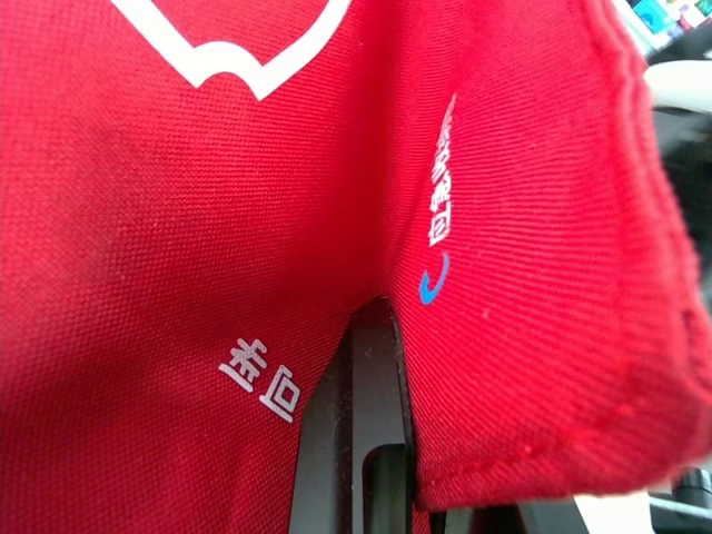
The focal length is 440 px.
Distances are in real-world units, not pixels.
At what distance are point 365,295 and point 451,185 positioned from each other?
0.038 m

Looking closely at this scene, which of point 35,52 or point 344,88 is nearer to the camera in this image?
point 35,52

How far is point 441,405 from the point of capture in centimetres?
6.1

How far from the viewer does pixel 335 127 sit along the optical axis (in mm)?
89

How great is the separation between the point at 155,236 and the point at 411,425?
0.047m

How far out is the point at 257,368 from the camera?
0.271 ft

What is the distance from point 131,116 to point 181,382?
4.3 centimetres

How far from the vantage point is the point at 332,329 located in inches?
3.71

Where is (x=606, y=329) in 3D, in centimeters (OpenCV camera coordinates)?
(3.1, 0.7, 5.4)

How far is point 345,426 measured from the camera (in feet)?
0.201

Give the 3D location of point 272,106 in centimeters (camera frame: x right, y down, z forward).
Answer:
(-1.5, -2.9, 7.8)

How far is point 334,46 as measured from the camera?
0.087 metres

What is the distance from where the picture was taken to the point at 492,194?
6.2 cm

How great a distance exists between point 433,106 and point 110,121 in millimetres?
61

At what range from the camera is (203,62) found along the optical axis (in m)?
0.069

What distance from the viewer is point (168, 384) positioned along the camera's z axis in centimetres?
7.1

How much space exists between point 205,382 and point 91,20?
5.9cm

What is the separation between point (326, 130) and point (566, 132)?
47 mm

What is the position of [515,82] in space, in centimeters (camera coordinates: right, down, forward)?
(2.4, -2.8, 6.6)

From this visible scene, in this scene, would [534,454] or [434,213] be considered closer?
[534,454]
